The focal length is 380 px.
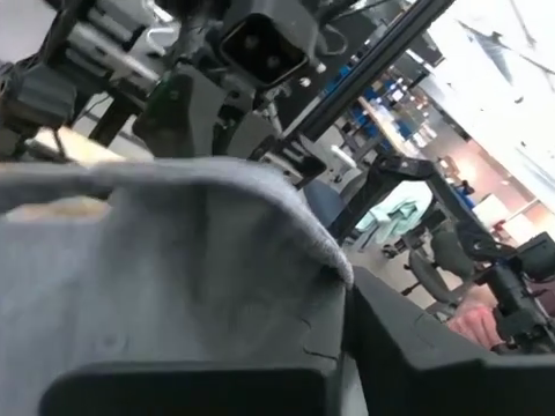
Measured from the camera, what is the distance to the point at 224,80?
245mm

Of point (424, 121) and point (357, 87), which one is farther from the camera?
point (424, 121)

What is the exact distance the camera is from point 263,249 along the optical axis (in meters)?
0.116

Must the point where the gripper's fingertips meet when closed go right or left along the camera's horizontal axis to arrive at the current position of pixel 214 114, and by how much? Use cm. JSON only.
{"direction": "left", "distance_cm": 5.5}

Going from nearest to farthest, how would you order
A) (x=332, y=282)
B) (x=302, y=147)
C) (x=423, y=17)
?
1. (x=332, y=282)
2. (x=302, y=147)
3. (x=423, y=17)

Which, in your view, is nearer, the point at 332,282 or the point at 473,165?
the point at 332,282

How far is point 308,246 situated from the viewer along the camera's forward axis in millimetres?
105

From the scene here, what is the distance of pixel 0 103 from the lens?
1.858 feet

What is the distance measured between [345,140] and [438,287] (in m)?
3.215

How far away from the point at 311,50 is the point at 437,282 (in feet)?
10.297

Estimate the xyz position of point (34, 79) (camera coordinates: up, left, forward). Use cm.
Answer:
(17.9, 33.6, 54.2)

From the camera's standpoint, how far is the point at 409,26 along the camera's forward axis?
568 millimetres

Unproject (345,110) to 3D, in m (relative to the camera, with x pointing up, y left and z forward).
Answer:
(0.169, -0.118, 0.643)

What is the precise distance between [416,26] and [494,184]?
15.563ft

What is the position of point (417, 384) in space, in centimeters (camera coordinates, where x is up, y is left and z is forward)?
(-2.5, -2.0, 5.1)

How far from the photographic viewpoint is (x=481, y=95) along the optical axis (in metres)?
5.247

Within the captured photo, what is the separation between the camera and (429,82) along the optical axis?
5.534 m

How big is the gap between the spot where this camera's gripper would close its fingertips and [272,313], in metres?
0.026

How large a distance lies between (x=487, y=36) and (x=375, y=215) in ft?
8.412

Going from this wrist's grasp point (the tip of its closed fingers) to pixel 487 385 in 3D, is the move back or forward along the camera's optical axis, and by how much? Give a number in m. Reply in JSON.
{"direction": "back", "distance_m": 0.074}

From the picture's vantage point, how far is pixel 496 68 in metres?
5.005

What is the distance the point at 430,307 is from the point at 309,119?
3.228 metres

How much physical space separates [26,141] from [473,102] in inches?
232.57

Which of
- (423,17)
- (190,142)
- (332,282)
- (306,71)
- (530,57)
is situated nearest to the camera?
(332,282)

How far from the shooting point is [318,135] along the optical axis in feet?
2.182

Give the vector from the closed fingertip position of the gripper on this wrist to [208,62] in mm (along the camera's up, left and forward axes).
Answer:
(113, 62, 134)
